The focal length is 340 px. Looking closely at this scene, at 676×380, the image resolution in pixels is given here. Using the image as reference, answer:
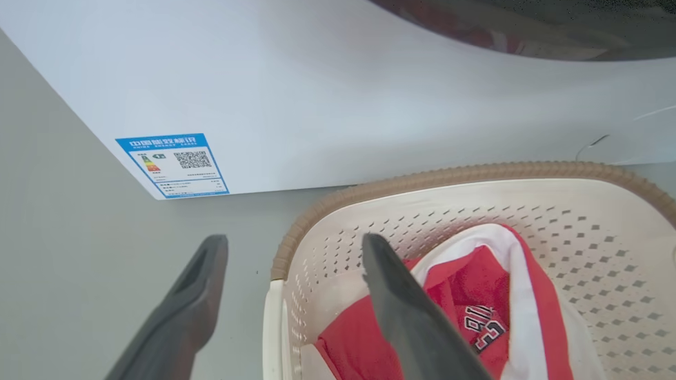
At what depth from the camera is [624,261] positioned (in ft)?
0.923

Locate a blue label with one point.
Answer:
(172, 164)

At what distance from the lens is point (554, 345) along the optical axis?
266mm

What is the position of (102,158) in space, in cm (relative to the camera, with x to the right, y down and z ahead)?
(-29.4, -3.9, 39.3)

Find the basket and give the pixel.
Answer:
(481, 178)

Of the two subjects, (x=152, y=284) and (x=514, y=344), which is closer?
(x=514, y=344)

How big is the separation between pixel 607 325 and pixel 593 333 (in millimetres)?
17

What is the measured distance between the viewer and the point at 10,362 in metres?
0.295

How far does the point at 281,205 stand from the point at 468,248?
0.633 ft

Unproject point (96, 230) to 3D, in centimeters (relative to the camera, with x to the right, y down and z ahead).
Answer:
(-27.6, 4.6, 35.8)

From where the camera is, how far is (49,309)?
319 millimetres

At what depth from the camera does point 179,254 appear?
354 millimetres

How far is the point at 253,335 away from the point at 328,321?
84mm

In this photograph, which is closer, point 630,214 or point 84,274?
point 630,214

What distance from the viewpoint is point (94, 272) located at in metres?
0.339

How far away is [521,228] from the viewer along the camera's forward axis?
314mm

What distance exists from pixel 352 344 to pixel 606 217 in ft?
0.731

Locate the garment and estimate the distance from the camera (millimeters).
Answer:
(461, 280), 299 millimeters

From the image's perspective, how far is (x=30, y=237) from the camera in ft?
1.138

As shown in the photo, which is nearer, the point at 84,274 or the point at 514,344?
the point at 514,344
